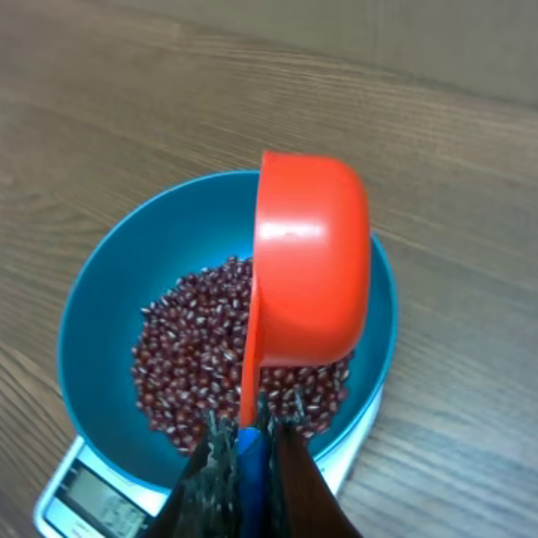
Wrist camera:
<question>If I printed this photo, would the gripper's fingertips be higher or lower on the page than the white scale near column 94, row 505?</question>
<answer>In the photo, the gripper's fingertips appear higher than the white scale near column 94, row 505.</answer>
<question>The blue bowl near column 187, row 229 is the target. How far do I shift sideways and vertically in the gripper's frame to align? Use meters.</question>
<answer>Move 0.049 meters left and 0.030 meters down.</answer>
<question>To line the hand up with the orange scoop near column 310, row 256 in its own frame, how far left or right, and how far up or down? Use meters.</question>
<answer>You'd move 0.009 meters right and 0.031 meters up.</answer>
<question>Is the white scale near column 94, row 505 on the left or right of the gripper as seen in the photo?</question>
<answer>Hmm, left.</answer>
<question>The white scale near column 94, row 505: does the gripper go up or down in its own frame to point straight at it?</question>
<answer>You'd move down.</answer>
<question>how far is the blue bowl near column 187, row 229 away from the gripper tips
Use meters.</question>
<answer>Distance is 0.213 meters.</answer>
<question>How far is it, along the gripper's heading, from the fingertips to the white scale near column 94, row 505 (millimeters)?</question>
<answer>127 millimeters ahead.</answer>
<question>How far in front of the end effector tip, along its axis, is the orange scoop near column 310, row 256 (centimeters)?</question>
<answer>2.0 centimeters or so.</answer>
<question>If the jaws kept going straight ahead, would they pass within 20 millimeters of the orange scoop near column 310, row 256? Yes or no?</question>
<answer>no</answer>
